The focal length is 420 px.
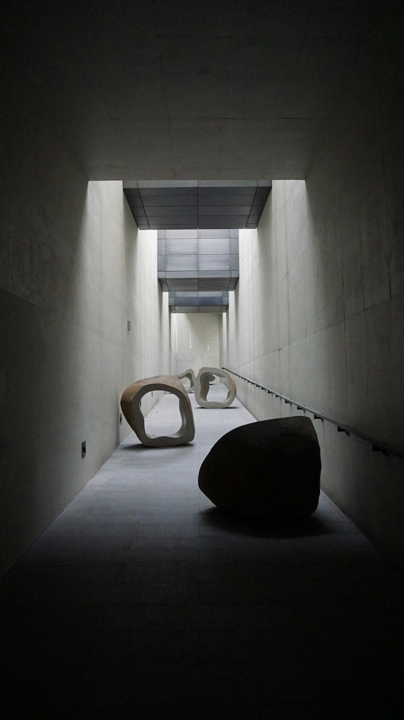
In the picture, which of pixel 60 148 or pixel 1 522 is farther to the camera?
pixel 60 148

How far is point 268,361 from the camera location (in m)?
8.01

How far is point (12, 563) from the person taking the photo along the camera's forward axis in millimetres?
2707

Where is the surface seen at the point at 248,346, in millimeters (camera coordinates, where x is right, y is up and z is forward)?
(1297, 365, 11539)

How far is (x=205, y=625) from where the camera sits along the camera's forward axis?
2102 mm

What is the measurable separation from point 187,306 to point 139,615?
58.3 feet

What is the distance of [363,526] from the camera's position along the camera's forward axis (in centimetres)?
316

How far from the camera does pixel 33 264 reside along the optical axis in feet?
9.97

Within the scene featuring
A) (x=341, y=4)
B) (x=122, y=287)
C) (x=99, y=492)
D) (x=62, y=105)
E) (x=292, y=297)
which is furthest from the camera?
(x=122, y=287)

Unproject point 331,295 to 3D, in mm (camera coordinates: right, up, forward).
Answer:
(1212, 609, 3898)

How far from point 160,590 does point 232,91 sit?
3600mm

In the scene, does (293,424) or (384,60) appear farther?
(293,424)

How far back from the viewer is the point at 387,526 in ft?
9.02

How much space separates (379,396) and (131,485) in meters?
2.92

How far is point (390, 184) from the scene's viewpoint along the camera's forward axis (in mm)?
2582

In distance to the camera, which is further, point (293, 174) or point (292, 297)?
point (292, 297)

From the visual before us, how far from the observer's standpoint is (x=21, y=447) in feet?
9.31

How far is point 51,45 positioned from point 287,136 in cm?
217

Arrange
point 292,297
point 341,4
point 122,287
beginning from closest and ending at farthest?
1. point 341,4
2. point 292,297
3. point 122,287

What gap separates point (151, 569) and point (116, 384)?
430 cm

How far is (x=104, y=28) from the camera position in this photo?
264cm

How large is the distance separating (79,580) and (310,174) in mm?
4373

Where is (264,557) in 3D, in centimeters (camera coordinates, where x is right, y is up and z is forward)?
(42, -134, 282)
